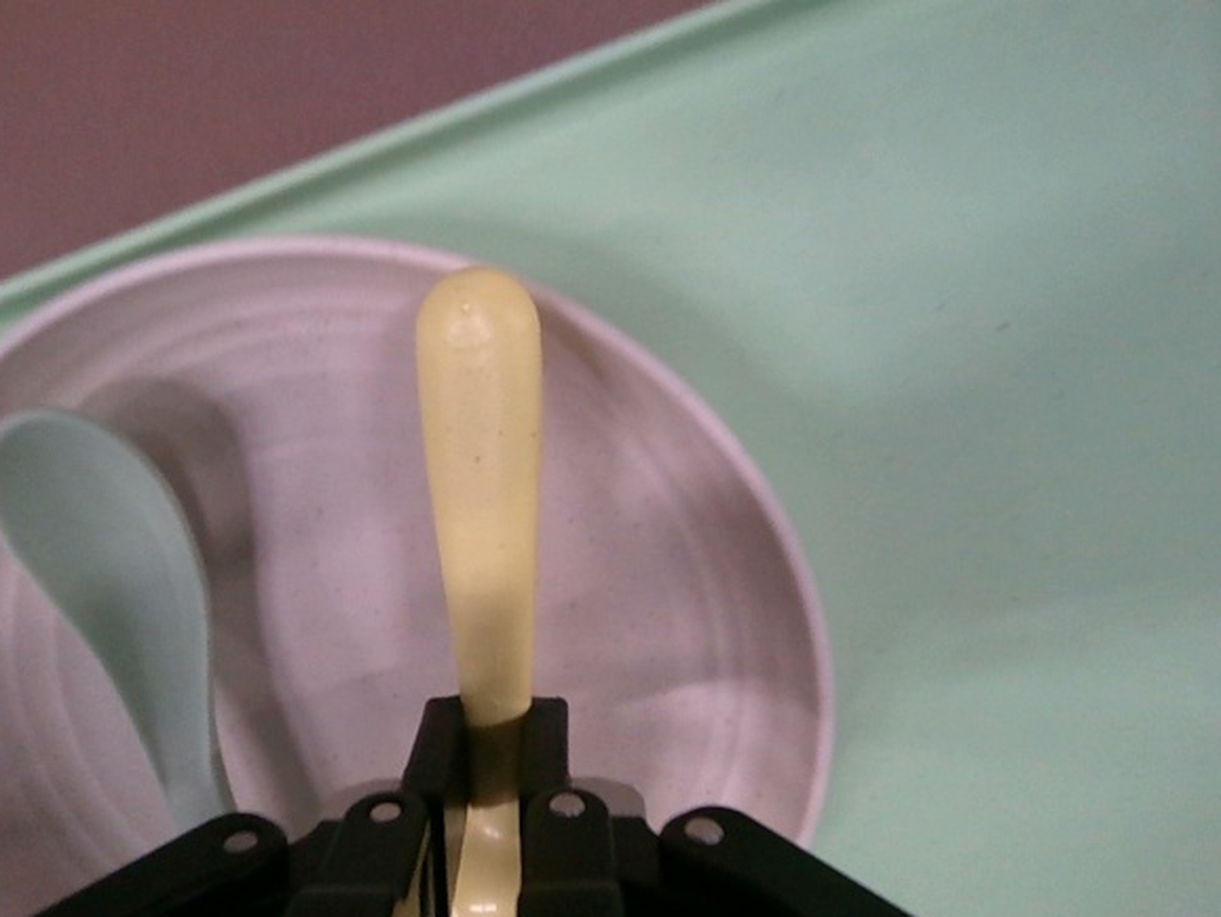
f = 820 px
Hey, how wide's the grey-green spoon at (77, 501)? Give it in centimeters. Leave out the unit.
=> 2.9
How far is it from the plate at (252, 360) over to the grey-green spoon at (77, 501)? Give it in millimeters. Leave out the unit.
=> 45
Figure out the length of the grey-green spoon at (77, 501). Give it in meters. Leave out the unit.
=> 0.075
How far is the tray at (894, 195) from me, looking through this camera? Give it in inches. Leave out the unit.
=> 6.5
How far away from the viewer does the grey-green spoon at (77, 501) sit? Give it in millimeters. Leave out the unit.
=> 165
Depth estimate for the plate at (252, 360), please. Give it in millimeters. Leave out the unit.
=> 169
